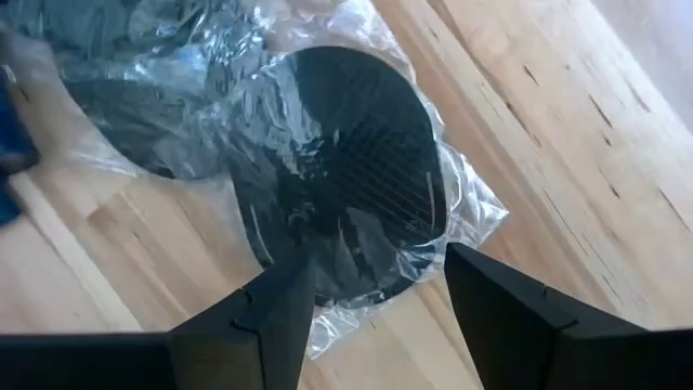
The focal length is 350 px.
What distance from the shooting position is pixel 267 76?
120 mm

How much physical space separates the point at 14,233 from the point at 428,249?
0.18 meters

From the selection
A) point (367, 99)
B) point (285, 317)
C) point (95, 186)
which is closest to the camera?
point (285, 317)

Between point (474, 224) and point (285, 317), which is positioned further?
point (474, 224)

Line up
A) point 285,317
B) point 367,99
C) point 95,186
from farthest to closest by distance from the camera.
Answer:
point 95,186 > point 367,99 > point 285,317

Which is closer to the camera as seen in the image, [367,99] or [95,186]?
[367,99]

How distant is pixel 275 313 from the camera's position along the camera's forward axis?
0.215 feet

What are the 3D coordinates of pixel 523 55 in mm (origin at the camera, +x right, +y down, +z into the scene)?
(63, -52, 130)

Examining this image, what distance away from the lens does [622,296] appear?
0.13 m

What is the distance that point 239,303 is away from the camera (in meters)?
0.07

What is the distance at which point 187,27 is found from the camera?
0.12 meters

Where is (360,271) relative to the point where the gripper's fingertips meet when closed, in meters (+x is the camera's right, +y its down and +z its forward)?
(-0.008, 0.009, 0.015)

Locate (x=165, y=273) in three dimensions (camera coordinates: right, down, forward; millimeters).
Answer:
(-81, 34, 149)

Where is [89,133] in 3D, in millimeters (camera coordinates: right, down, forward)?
(-109, -25, 143)

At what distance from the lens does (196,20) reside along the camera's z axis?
114 mm

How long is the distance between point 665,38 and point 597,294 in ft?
0.32

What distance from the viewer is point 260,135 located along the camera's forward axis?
12.3 cm

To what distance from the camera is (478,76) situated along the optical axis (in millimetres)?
132

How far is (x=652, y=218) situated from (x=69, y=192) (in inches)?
9.25

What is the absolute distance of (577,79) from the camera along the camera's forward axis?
0.13 m

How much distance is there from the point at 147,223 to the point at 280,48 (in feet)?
0.30

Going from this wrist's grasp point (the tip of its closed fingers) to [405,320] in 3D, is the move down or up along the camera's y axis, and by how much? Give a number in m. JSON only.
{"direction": "down", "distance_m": 0.031}

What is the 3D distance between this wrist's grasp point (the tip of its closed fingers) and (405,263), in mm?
17

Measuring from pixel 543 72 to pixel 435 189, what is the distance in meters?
0.06

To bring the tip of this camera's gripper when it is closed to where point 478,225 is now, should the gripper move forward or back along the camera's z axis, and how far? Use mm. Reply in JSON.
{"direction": "forward", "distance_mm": 26}

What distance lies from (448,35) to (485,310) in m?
0.10
